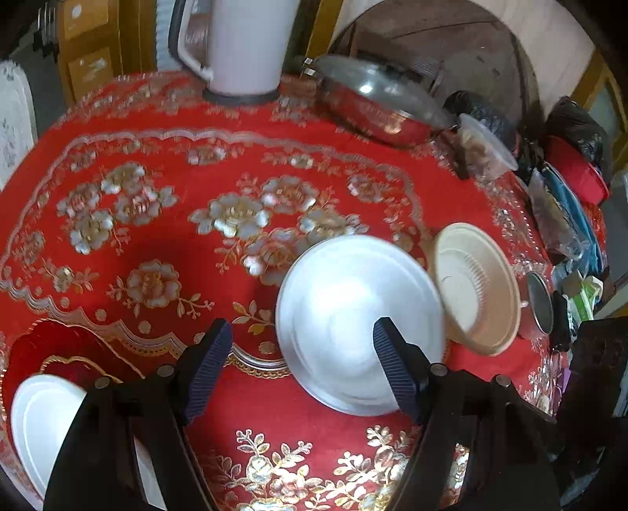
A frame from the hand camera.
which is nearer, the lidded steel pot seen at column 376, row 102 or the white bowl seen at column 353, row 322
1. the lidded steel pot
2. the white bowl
2. the white bowl
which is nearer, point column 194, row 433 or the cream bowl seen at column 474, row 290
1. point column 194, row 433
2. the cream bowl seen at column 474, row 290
1. point column 194, row 433
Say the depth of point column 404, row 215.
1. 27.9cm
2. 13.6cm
1. 27.9cm
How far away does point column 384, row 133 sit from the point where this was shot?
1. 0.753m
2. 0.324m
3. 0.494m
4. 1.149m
2. 0.324m
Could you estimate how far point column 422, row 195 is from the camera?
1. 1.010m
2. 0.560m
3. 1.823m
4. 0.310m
4. 0.310m
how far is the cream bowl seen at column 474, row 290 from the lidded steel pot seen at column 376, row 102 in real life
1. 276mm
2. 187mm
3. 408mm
1. 276mm
